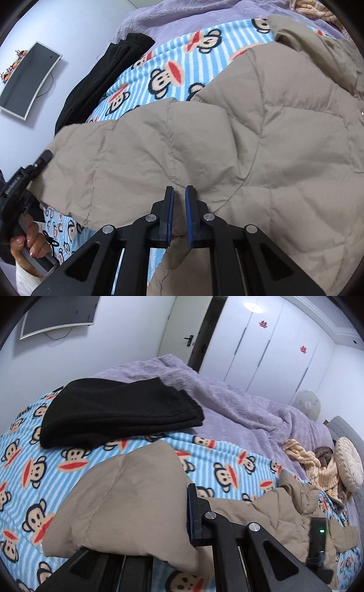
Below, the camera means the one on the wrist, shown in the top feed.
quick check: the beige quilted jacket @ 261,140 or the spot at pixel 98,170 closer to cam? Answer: The beige quilted jacket @ 261,140
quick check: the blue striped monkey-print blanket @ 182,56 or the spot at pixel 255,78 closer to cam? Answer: The spot at pixel 255,78
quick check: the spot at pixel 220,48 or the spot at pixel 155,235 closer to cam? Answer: The spot at pixel 155,235
